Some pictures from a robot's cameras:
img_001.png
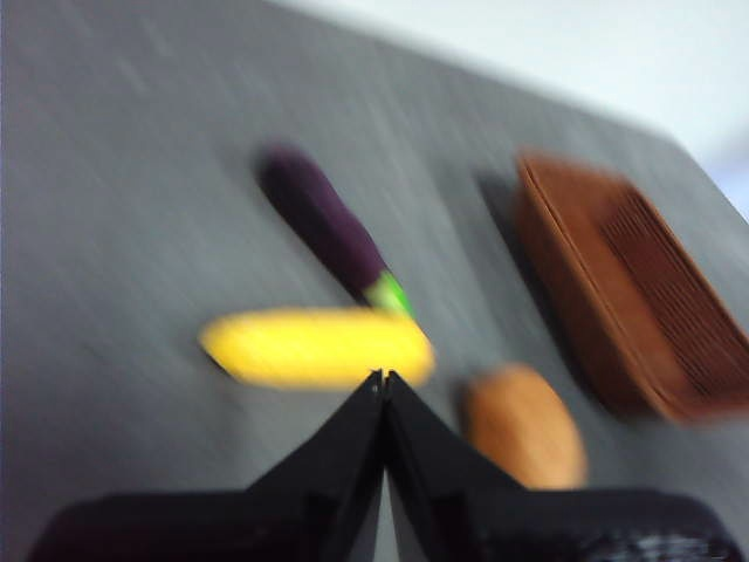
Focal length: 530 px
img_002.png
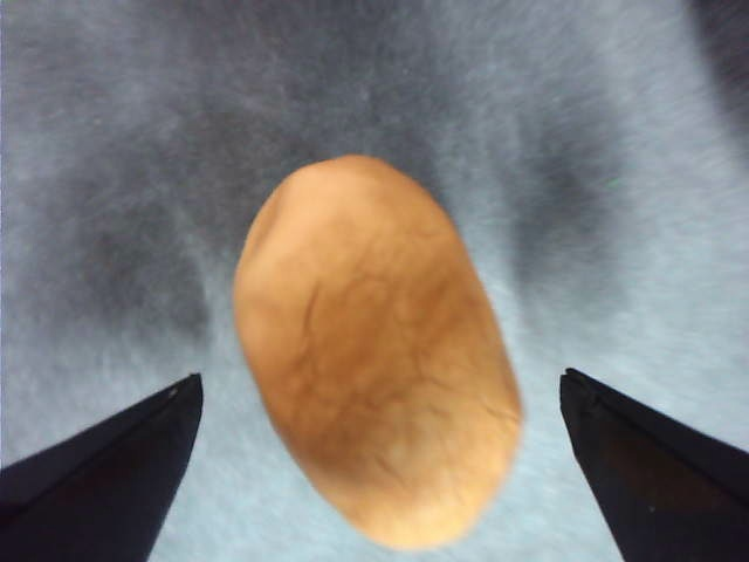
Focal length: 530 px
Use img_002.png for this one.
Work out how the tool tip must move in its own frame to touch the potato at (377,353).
left: 0.1 cm; up: 1.9 cm; back: 1.7 cm
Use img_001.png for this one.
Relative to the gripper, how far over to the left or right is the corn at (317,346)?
left: 3.6 cm
